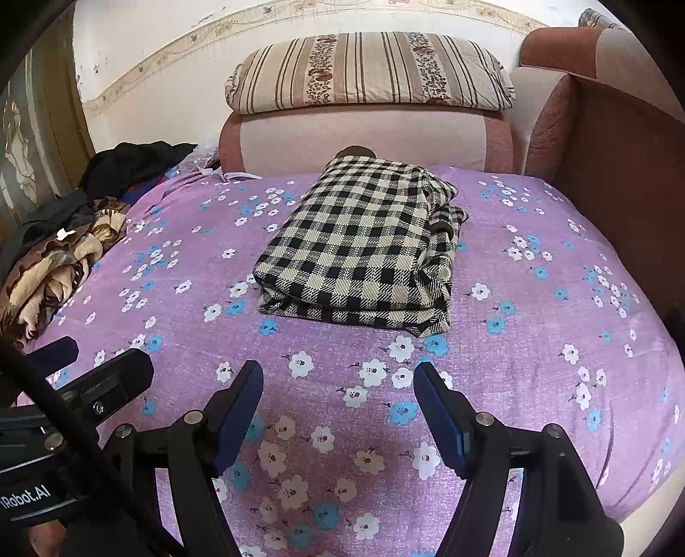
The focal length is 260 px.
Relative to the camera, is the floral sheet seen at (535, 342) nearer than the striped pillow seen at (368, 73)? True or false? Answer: True
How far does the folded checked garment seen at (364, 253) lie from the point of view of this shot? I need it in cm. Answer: Somewhere near 25.1cm.
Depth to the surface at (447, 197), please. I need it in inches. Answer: Depth: 12.2in.
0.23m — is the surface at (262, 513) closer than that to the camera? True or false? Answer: True
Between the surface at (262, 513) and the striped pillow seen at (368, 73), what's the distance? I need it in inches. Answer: Looks like 30.1in.
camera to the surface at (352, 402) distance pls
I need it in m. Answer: Roughly 0.197m from the viewpoint.
